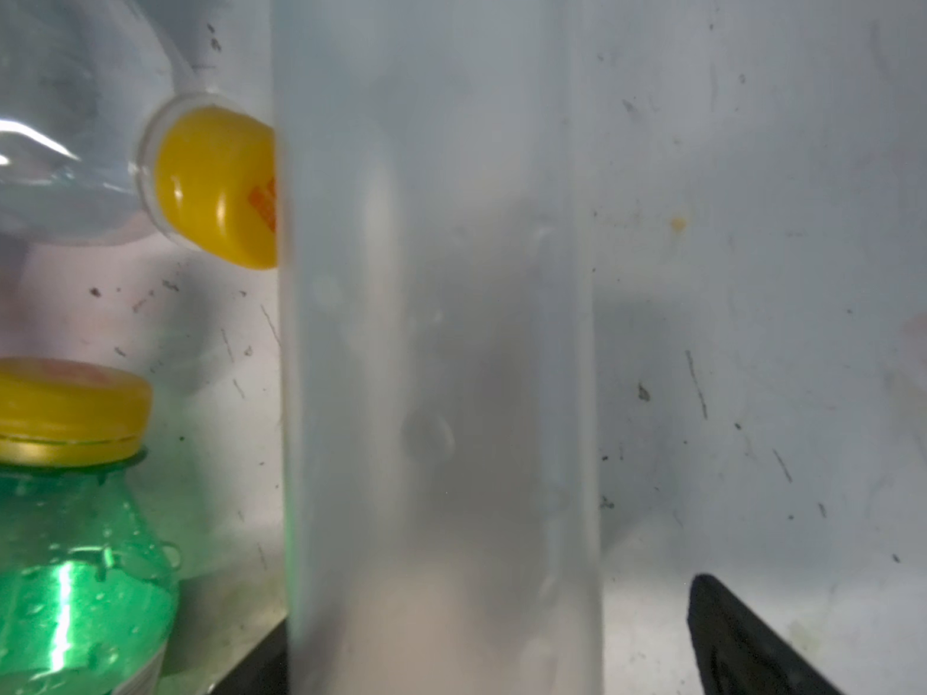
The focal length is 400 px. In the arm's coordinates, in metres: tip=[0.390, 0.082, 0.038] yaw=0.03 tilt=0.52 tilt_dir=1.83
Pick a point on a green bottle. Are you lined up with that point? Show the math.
Green bottle: at (54, 574)
Where the gripper would land: (516, 558)
Error right in the image ≈ -0.106 m
Error up in the image ≈ 0.006 m (measured in the arm's xy plane; from this camera angle, the point appears below the landing spot)
Image right, in the arm's axes = (cos(yaw), sin(yaw)) = (cos(0.03), sin(0.03)) = (1.000, 0.030)
Image up, in the arm's axes = (-sin(yaw), cos(yaw)) = (-0.030, 1.000)
Move = error right × image right + error up × image up = -0.106 × (1.000, 0.030) + 0.006 × (-0.030, 1.000) = (-0.106, 0.003) m
Goal = tip + move = (0.390, 0.082) + (-0.106, 0.003) = (0.284, 0.085) m
Length of the move = √((-0.106)² + 0.003²) = 0.106 m
Lined up (within 0.02 m)? 0.106 ≥ 0.02, so no
